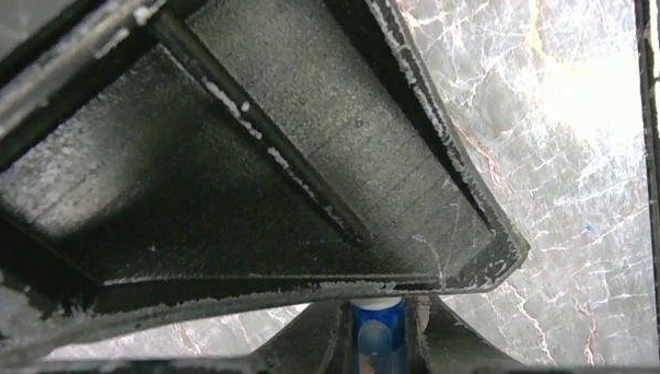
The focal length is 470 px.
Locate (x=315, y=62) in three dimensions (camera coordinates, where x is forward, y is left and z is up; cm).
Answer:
(7.3, 0.2, 1.9)

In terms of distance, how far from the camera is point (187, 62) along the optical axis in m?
0.066

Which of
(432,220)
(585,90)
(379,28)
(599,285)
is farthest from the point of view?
(599,285)

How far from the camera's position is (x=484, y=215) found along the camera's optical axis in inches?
3.53

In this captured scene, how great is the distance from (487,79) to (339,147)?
20.1 cm

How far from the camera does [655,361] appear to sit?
28.0cm

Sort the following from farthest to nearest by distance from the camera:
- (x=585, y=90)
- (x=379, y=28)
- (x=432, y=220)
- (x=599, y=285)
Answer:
(x=599, y=285)
(x=585, y=90)
(x=432, y=220)
(x=379, y=28)

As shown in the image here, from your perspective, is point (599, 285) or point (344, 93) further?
point (599, 285)

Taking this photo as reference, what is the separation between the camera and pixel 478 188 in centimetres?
8.7

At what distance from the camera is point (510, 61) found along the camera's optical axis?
9.72 inches

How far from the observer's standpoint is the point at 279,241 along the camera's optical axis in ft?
0.265

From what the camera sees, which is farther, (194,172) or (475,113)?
(475,113)

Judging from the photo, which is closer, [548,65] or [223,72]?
[223,72]

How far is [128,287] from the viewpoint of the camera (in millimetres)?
75

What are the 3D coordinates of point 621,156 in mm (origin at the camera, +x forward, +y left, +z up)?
(245, -161, 17)

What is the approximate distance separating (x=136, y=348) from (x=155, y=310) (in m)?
0.388

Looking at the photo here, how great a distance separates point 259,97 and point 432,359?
0.156 ft

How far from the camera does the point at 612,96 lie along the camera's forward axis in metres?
0.236

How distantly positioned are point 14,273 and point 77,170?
1.5 centimetres

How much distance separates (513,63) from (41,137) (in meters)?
0.234

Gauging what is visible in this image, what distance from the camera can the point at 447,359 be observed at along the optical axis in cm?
7.1

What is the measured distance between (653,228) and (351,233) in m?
0.250

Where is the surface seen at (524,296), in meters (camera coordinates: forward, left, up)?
(0.292, -0.127, -0.071)
